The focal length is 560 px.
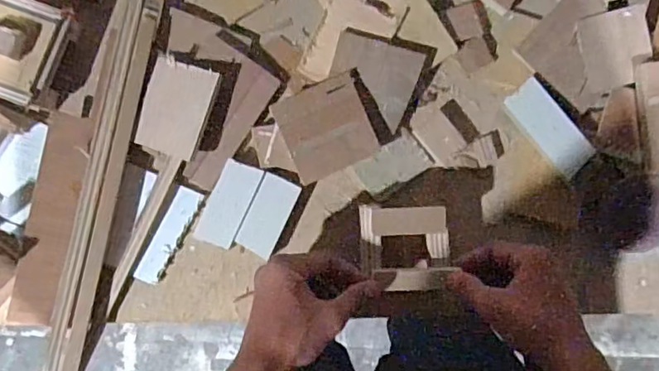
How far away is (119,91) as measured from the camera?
1.760 ft

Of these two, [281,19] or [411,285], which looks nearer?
[411,285]

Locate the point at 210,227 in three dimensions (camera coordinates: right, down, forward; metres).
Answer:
(-0.114, 0.040, 0.539)

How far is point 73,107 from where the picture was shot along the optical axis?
55.7cm

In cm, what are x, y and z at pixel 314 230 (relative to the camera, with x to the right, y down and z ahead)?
(-1.5, 4.5, 56.1)

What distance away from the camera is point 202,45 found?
540 mm

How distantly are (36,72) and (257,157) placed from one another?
0.22m

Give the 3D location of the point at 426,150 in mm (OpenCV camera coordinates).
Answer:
(96, -35, 554)

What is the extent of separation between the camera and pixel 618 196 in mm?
531

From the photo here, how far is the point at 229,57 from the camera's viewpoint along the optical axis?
0.54m

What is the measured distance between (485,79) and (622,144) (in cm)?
14.1

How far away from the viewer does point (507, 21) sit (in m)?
0.55

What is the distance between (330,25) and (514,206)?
0.829ft

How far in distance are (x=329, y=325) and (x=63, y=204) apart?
28.0 cm

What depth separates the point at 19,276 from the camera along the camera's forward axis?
0.53 metres

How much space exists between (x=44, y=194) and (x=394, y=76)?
0.35 metres

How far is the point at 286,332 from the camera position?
442mm

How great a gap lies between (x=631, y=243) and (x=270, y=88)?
0.38 meters

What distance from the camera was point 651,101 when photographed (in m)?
0.52
